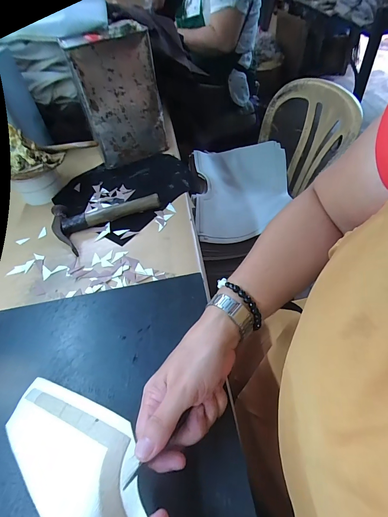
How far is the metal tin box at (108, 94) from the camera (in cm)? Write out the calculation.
Opposite edges: (101, 31), (145, 158)
True span ~ 28.2 cm
Span in the image = sqrt((145 - 101)**2 + (158 - 31)**2) = 134 px
Focal length ~ 280 px
Depth = focal length * true span / span in the image = 280 * 28.2 / 134 = 58.9 cm
